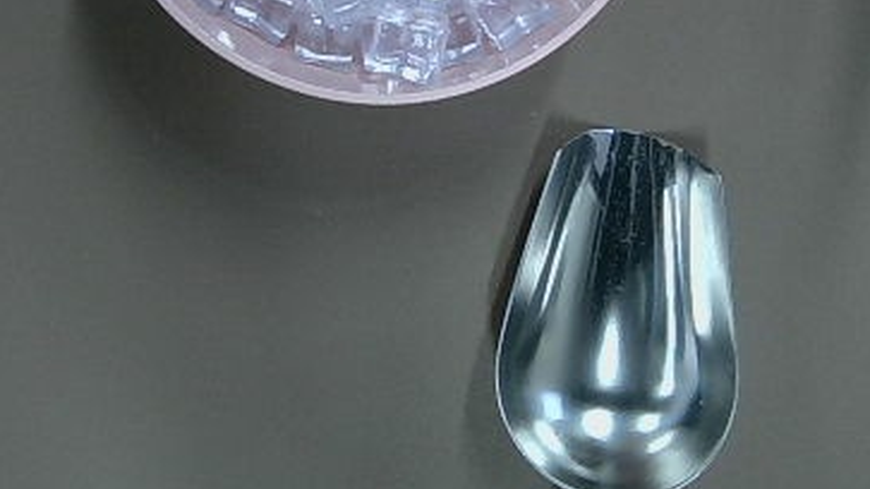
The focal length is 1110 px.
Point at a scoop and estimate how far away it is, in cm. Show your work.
Location: (614, 363)
Edge pixels: (506, 426), (727, 426)
Apparent size = 727 - 506 = 221 px
True size ≈ 8.8 cm
Distance = focal length * true size / apparent size = 1110 * 8.8 / 221 = 44.2 cm
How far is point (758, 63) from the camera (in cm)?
47.5
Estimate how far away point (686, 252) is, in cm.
45.3
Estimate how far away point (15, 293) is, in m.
0.46
